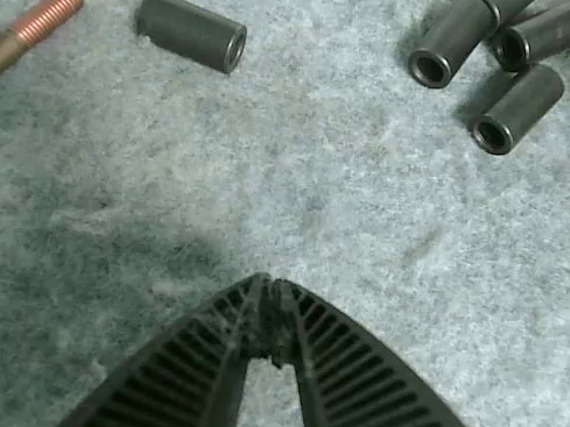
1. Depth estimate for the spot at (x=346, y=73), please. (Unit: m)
approx. 0.191m
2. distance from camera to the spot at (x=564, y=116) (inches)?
approx. 7.7in
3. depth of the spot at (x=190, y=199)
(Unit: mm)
approx. 167mm
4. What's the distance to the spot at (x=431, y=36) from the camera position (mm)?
approx. 185mm
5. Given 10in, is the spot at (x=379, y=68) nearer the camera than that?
yes
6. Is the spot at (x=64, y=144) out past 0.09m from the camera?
yes
